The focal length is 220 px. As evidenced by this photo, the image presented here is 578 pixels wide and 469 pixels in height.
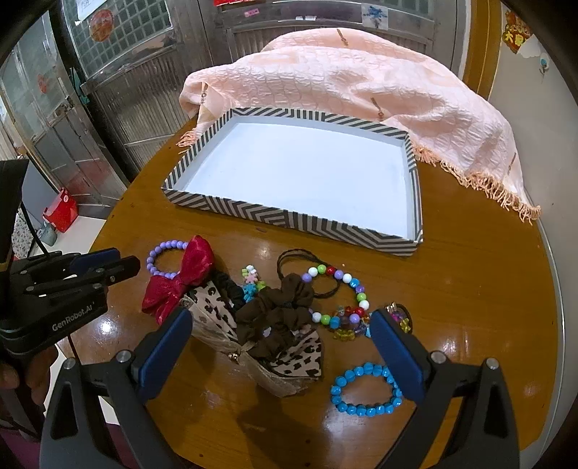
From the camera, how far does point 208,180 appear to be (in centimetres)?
31.1

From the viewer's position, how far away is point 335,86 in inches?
12.58

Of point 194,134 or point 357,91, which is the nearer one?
point 357,91

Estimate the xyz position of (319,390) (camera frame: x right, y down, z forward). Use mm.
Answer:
(36, 128, 166)

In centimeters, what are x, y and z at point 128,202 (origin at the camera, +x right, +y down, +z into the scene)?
(-27.2, -7.9, 32.5)

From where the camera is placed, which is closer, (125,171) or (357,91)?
(357,91)

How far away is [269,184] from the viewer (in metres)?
0.294

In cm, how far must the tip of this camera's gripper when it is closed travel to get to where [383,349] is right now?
6.4

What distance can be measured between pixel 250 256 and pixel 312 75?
13.32 inches

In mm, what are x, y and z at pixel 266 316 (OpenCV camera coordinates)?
(-11, 59, 180)

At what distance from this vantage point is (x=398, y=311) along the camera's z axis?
7.27 inches

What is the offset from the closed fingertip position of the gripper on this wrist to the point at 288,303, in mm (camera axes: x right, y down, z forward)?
(6, 10, 47)

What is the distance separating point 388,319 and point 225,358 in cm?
15.9

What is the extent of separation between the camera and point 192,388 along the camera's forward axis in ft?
0.570

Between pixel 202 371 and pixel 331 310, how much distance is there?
14.1 centimetres

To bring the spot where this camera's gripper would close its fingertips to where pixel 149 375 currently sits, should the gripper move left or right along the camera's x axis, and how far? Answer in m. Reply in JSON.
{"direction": "left", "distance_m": 0.049}

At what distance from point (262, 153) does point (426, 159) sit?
0.287 m

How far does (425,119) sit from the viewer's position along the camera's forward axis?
0.281m

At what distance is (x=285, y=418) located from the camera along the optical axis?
15.4cm

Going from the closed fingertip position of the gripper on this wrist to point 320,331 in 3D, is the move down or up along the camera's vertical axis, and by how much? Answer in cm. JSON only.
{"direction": "down", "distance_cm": 4.3}

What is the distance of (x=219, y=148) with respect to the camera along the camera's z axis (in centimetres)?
35.1

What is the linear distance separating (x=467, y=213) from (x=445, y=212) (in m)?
0.051

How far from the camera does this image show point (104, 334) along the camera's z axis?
204mm

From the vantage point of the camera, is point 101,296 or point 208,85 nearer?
point 101,296

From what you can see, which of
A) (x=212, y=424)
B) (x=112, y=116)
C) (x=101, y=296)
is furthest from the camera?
(x=112, y=116)

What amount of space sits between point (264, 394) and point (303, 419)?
44 millimetres

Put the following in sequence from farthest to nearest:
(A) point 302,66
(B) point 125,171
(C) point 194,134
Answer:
(B) point 125,171
(C) point 194,134
(A) point 302,66
